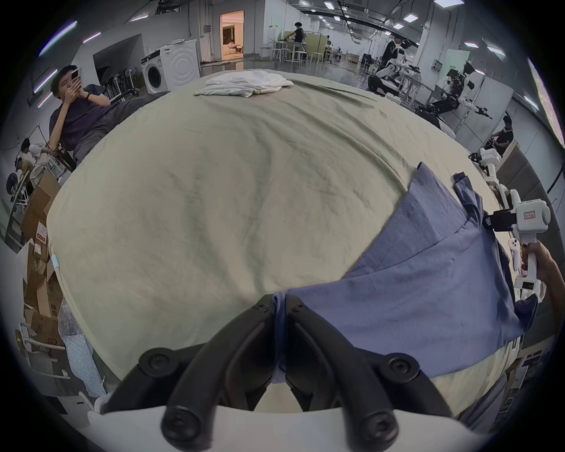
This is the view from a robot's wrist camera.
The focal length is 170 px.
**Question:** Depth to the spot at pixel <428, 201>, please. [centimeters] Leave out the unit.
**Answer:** 20.6

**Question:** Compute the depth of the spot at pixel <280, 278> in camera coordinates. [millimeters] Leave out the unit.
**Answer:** 145

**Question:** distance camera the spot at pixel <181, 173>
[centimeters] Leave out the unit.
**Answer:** 20.1

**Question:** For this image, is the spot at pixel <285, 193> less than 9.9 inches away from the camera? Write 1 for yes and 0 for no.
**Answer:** 1

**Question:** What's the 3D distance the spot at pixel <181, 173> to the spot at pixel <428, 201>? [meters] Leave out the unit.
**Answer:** 0.387

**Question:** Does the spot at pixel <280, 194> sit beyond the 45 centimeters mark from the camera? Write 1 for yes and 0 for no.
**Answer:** 0

